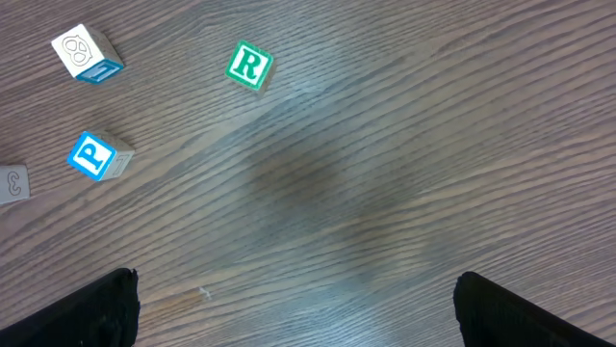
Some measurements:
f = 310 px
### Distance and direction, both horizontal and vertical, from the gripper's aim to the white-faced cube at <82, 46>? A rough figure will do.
Left: 0.17 m / up: 0.06 m.

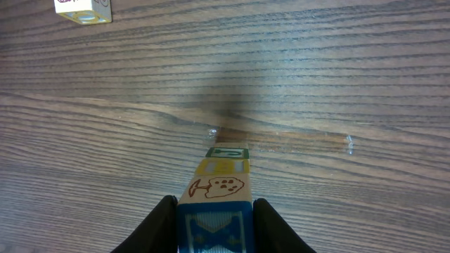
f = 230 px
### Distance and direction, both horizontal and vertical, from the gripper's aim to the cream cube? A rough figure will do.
Left: 0.11 m / up: 0.08 m.

